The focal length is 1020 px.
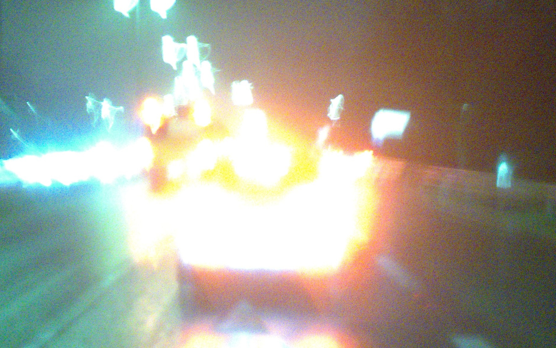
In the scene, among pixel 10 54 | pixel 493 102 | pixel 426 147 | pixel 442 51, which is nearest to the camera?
pixel 10 54

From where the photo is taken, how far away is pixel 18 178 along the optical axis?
27320mm

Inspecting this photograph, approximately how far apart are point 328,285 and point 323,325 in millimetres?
738

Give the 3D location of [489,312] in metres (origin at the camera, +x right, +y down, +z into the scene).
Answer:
(2.00, 1.30, 9.69)

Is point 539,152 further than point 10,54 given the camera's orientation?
Yes

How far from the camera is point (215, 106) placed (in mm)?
37997

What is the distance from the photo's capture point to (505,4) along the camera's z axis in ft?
105

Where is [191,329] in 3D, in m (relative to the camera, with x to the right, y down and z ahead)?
(-0.73, 1.31, 8.65)

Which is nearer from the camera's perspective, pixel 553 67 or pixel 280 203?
pixel 280 203

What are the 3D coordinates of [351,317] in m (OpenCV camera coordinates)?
(0.67, 1.31, 9.44)

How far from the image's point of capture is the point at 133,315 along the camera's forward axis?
368 inches

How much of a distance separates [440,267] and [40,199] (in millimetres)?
16919

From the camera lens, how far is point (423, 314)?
373 inches

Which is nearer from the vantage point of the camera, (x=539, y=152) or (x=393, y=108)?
(x=539, y=152)

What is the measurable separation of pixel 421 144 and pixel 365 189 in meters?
14.0

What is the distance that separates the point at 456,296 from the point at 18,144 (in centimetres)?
1887

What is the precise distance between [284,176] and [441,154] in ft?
148

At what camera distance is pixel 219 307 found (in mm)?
9849

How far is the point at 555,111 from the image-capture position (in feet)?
108

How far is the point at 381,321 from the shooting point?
920 centimetres

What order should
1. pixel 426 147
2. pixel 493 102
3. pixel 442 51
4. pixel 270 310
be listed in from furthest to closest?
pixel 426 147
pixel 493 102
pixel 442 51
pixel 270 310

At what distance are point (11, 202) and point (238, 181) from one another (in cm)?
1626

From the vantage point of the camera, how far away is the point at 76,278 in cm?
1199
